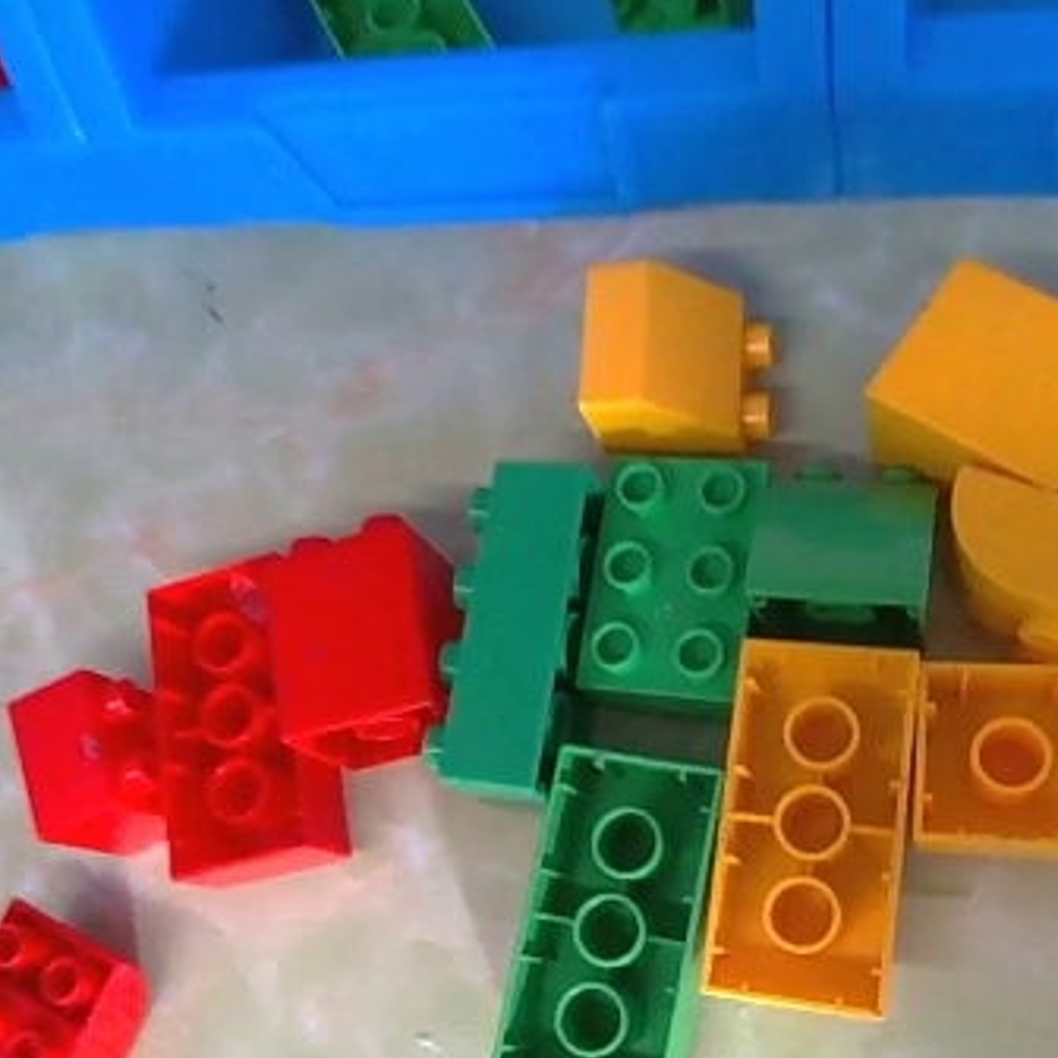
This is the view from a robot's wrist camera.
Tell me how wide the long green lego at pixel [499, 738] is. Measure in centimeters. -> Approximately 2.0 centimeters.
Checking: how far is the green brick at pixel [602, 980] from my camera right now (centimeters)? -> 22.4 centimeters, roughly.
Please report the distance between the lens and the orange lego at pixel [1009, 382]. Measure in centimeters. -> Maybe 21.5 centimeters.
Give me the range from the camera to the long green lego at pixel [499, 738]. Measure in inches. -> Close to 8.8 inches.
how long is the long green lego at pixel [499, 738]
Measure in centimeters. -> 6.3 centimeters end to end.
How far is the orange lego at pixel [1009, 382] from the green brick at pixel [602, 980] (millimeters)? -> 129 millimeters
